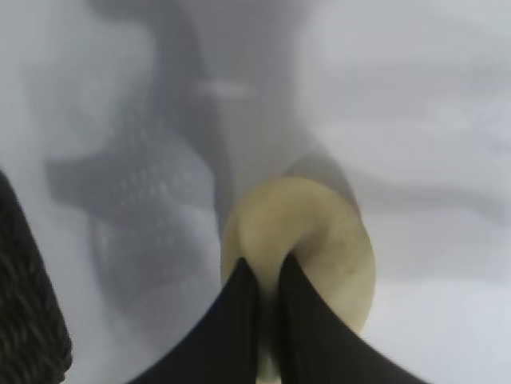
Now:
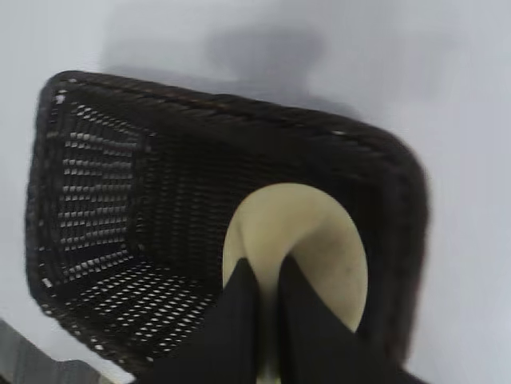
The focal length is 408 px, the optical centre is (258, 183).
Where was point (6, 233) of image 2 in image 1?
out of view
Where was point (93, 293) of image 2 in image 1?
out of view
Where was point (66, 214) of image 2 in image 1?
out of view
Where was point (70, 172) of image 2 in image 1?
out of view
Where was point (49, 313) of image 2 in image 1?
out of view
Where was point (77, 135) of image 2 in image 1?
out of view
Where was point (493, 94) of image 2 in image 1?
out of view
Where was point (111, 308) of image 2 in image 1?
out of view
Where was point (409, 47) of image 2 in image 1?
out of view
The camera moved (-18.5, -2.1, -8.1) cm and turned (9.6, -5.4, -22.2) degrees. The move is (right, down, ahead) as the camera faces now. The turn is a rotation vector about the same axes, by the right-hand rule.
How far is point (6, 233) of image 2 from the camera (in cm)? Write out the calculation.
In image 1: out of view, so can't triangulate
Depth ~ 49.4 cm
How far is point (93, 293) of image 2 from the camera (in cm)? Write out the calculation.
In image 1: out of view, so can't triangulate
Depth ~ 34.4 cm
